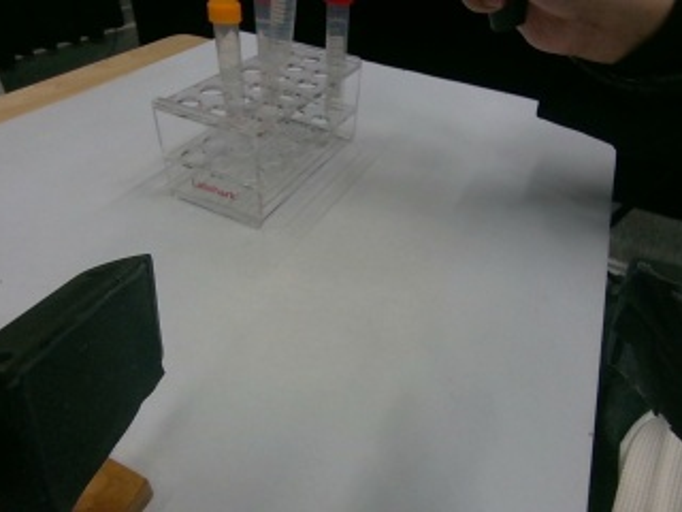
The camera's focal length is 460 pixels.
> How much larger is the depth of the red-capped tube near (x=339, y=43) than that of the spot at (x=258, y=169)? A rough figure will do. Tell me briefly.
7 centimetres, approximately.
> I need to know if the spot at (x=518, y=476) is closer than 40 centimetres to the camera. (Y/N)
Y
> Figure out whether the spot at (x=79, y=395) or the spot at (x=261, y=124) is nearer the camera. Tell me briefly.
The spot at (x=79, y=395), I think.
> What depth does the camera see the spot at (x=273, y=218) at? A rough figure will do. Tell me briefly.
It's about 33 centimetres away.
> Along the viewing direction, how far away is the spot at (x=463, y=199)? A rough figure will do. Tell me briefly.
About 36 centimetres.
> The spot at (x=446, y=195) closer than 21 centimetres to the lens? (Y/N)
N
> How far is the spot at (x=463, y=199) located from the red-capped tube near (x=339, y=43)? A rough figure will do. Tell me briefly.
It's about 15 centimetres.
